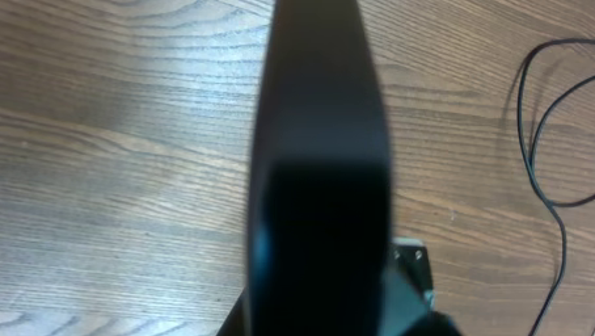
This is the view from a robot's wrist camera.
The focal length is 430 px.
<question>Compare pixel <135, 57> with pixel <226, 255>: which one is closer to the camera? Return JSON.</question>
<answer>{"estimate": "pixel <135, 57>"}</answer>
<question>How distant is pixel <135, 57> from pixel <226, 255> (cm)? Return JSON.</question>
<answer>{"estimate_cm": 19.1}</answer>
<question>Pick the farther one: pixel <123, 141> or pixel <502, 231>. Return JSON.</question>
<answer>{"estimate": "pixel <502, 231>"}</answer>
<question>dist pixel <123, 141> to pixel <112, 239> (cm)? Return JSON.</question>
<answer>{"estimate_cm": 8.4}</answer>
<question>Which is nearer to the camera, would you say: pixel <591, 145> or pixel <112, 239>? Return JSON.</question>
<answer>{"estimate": "pixel <112, 239>"}</answer>
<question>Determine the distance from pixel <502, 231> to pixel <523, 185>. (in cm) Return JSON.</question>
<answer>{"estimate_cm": 6.0}</answer>
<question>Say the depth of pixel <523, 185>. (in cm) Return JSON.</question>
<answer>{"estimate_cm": 51.6}</answer>
